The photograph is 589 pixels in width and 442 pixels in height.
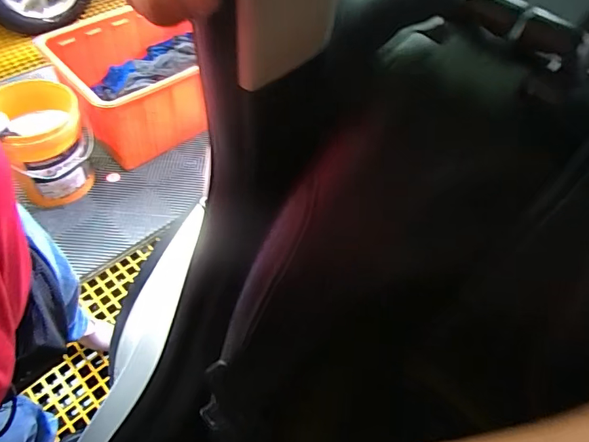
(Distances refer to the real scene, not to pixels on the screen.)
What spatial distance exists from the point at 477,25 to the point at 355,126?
9.1cm

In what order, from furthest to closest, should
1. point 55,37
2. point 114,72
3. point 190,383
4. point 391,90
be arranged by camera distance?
1. point 114,72
2. point 55,37
3. point 190,383
4. point 391,90

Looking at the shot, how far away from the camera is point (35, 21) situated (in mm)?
2298

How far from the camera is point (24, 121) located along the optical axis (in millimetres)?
1591

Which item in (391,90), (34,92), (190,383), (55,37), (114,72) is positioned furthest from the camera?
(114,72)

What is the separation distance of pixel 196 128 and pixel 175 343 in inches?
56.20

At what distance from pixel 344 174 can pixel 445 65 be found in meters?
0.097

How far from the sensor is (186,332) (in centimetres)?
57.9

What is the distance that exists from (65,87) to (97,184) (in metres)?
0.411

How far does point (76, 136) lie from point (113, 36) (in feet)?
2.012

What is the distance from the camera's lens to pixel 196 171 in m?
1.864

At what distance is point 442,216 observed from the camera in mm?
301

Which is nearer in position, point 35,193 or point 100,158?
point 35,193

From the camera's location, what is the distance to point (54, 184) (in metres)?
1.623

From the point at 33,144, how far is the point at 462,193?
1517mm

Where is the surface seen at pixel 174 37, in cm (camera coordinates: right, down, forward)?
(-54.6, -83.7, 196.3)

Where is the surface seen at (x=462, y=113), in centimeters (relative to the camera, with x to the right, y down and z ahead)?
(9.9, -6.3, 26.4)

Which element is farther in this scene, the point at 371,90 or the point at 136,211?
the point at 136,211

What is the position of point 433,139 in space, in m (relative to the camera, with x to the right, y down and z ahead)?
(0.087, -0.051, 0.280)

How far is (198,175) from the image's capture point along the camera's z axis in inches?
73.18

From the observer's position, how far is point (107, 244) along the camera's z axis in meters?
1.622

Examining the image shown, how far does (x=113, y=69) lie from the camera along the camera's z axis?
1.916 m

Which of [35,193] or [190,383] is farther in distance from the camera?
[35,193]
